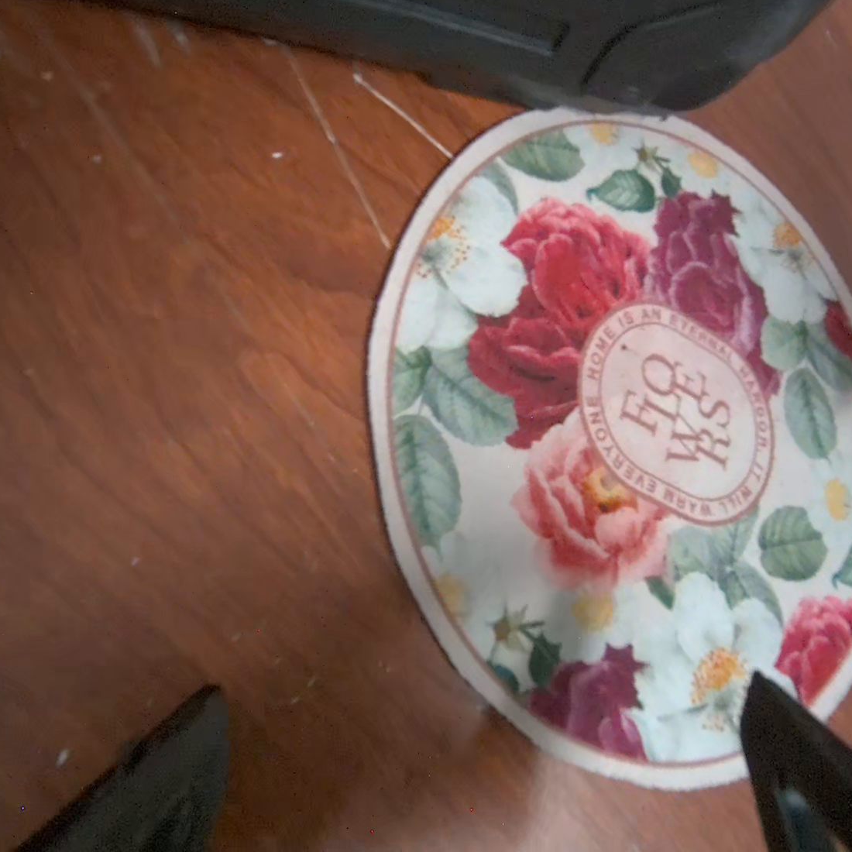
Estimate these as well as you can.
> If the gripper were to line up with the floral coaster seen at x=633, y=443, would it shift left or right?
right
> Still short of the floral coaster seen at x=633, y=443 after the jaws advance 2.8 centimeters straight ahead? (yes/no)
yes
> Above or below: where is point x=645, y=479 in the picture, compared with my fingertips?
above
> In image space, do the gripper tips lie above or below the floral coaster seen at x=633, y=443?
below
